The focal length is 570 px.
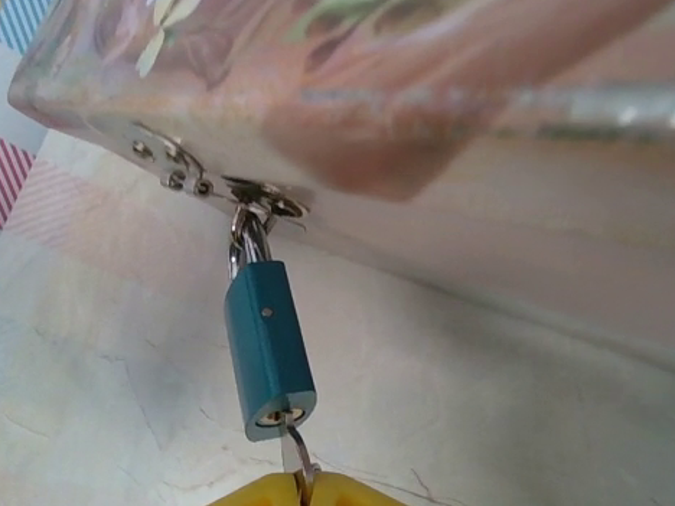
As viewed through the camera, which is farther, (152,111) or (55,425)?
(55,425)

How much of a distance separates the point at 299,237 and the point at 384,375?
0.192 feet

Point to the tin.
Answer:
(446, 61)

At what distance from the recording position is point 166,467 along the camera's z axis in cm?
19.1

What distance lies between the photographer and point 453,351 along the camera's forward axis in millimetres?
133

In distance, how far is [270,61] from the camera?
6.9 centimetres

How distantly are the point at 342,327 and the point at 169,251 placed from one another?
0.124 meters

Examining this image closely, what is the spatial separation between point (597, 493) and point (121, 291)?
23.2 cm

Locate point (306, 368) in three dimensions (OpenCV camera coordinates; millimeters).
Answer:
(-5, 18, 89)

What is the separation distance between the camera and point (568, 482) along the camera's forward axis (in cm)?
10.5

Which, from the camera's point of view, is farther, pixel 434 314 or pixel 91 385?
pixel 91 385

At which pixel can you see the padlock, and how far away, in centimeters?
[268, 352], 8.8 centimeters

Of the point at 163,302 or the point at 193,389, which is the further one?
the point at 163,302

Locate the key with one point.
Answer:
(299, 457)

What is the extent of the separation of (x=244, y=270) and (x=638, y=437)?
7.5 cm

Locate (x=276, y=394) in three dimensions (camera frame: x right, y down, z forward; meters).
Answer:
(-0.009, 0.022, 0.085)

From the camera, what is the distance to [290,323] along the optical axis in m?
0.093

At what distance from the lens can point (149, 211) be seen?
28.8 centimetres

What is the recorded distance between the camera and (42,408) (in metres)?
0.287

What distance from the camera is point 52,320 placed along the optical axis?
32.6 centimetres
